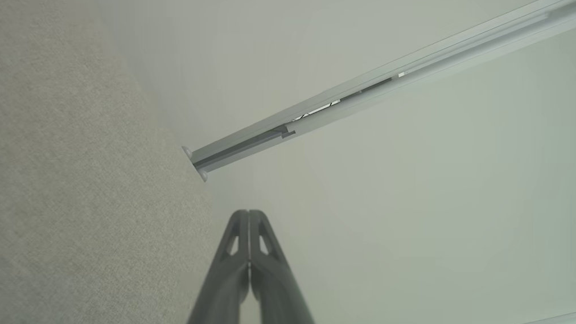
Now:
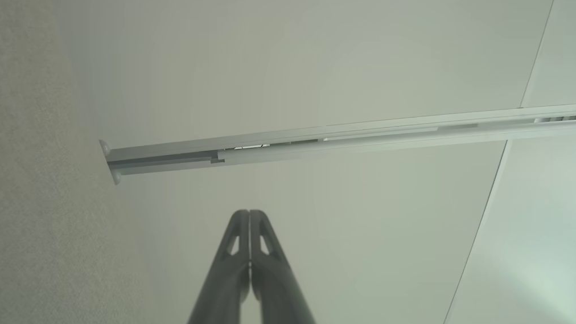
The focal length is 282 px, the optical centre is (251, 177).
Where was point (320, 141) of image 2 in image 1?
[396, 78]
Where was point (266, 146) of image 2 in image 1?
[335, 103]
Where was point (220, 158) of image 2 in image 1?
[290, 131]
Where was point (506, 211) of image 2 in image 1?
out of view
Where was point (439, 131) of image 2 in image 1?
[545, 19]
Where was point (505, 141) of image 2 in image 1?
out of view
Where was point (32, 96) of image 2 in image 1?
[112, 112]
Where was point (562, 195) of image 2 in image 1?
out of view
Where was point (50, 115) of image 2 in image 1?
[130, 125]
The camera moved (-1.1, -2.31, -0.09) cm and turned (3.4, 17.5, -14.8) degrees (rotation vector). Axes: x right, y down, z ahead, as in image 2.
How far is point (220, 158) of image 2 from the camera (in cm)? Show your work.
Match in image 1: (290, 131)
Lens distortion: small
Corrected for the turn = (290, 131) rotated by (-3.4, -17.5, 14.8) degrees = (212, 148)
Shift in y = 148 − 158 = -10 px
Pixels from centre = 148 − 177 = -29 px
Depth = (focal length × move down − pixels from centre × move ahead) ÷ shift = (282 × (-2.31) − (-29) × (-0.09)) ÷ (-10) = (-651.42 − 2.61) ÷ (-10) = -654.03 ÷ (-10) = 65.4 cm
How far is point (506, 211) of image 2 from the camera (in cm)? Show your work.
Match in image 1: out of view, so can't triangulate
Depth by eye ≈ 74.5 cm
